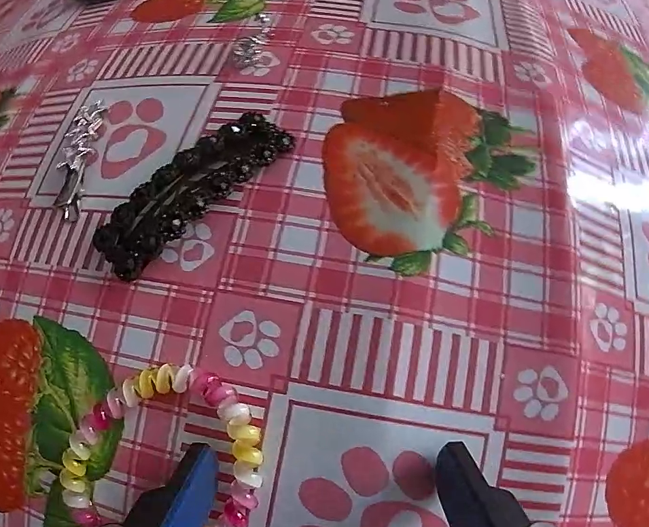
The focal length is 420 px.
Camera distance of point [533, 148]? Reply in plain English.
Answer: The depth of point [533, 148] is 15.8 cm.
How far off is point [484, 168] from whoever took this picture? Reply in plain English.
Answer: In this image, the depth of point [484, 168] is roughly 15.3 cm.
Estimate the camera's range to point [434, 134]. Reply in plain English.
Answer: The estimated depth of point [434, 134] from the camera is 15.8 cm.
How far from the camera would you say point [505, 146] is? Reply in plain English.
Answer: The camera depth at point [505, 146] is 15.8 cm.
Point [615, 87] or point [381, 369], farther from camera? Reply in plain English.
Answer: Ranking point [615, 87] and point [381, 369] by depth, the farther comes out as point [615, 87].
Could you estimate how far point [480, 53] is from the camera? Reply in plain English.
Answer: Point [480, 53] lies at roughly 18.0 cm from the camera.
